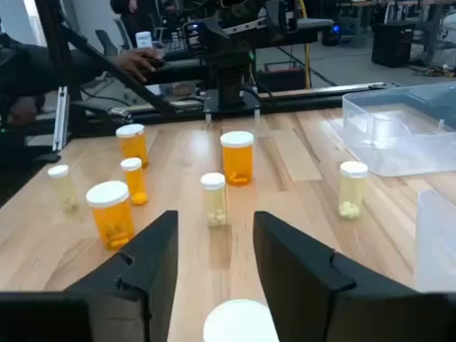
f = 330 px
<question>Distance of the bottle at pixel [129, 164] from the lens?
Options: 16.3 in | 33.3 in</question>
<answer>16.3 in</answer>
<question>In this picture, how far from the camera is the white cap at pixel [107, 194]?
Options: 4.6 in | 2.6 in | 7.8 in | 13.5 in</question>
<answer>13.5 in</answer>
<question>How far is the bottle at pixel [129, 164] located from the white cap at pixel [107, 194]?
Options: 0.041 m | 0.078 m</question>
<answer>0.078 m</answer>
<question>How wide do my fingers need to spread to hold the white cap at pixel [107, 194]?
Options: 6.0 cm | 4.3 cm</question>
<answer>4.3 cm</answer>
